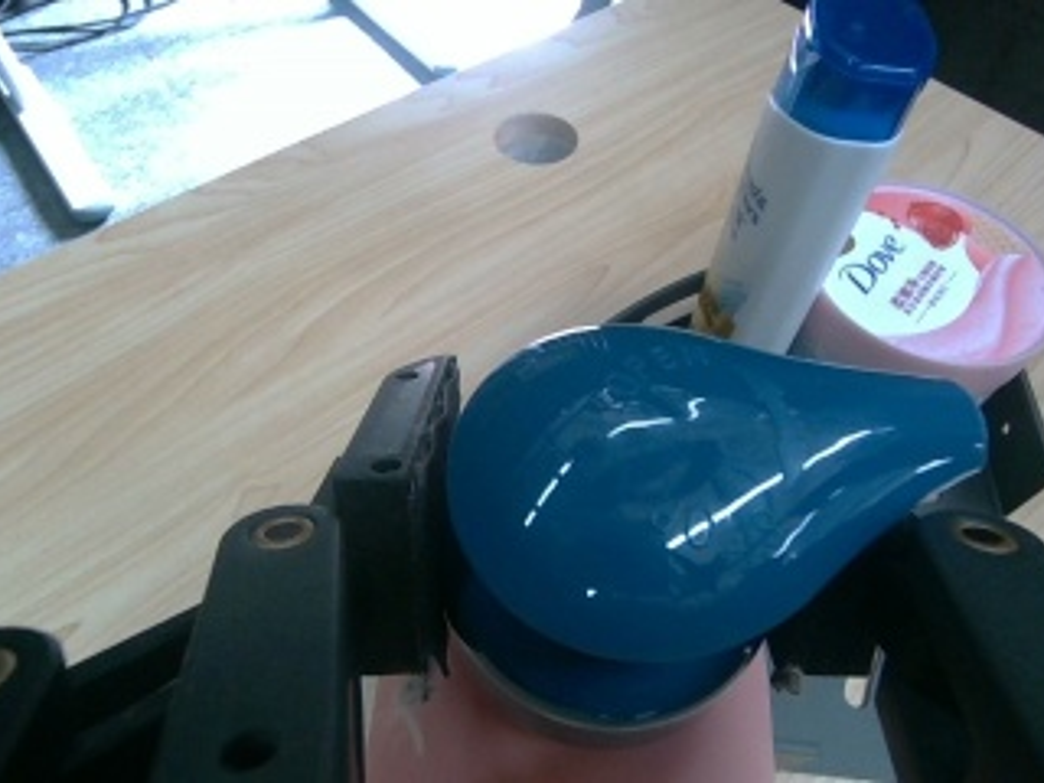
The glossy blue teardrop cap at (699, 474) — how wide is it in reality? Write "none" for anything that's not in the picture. 5 centimetres
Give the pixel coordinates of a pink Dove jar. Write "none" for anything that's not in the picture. (944, 285)
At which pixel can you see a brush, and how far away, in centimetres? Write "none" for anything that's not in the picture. none
